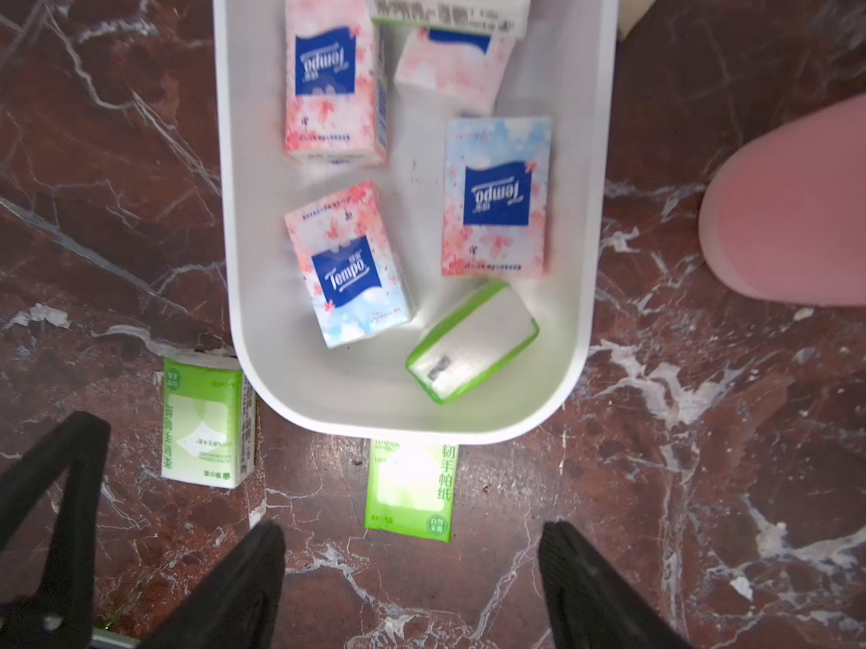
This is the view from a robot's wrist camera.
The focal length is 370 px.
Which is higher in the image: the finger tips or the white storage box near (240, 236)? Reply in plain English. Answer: In the image, the white storage box near (240, 236) appears higher than the finger tips.
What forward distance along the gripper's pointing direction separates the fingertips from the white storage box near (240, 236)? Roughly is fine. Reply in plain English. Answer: The approach-axis offset between the TCP and the white storage box near (240, 236) is 11cm.
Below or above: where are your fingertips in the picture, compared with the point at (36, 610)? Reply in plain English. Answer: In the picture, the fingertips are above the point at (36, 610).
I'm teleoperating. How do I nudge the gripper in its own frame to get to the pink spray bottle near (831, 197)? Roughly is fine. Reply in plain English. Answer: The move that takes the tool tip to the pink spray bottle near (831, 197), in its own frame, is 15cm to the right, 7cm up and 8cm forward.
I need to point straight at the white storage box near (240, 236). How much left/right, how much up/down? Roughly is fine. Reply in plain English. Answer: Centering the claw on the white storage box near (240, 236) means moving it 8cm to the left and 5cm up.
